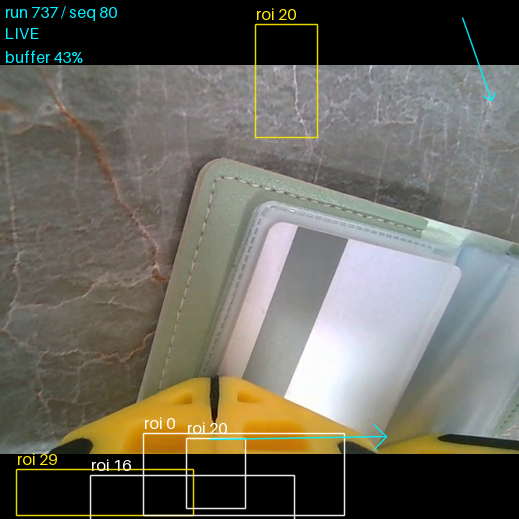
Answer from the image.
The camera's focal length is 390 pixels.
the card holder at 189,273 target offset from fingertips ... 0.5 centimetres to the left, 3.1 centimetres up, 0.5 centimetres forward
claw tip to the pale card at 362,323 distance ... 4.2 centimetres
